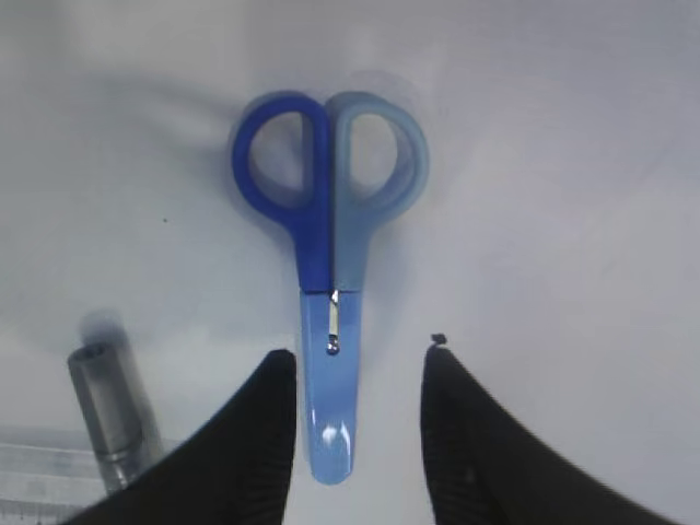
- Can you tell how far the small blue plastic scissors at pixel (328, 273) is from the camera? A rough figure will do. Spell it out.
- fifteen centimetres
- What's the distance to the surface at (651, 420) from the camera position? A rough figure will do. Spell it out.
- nineteen centimetres
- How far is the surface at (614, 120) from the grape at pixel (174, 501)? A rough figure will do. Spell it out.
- not visible
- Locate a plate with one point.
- no plate in view
